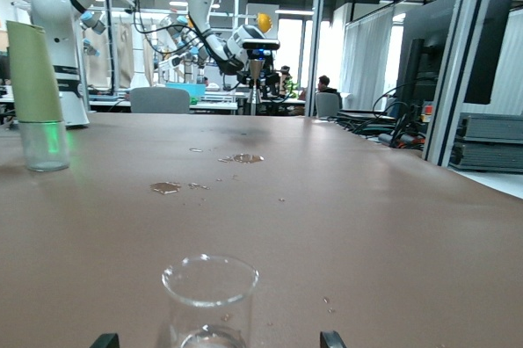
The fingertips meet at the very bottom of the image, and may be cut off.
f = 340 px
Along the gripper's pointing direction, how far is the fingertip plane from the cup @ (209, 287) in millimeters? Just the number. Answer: 22
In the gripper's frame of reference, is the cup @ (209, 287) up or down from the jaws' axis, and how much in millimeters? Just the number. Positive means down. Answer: -17
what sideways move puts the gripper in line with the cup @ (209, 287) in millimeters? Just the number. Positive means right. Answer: -7
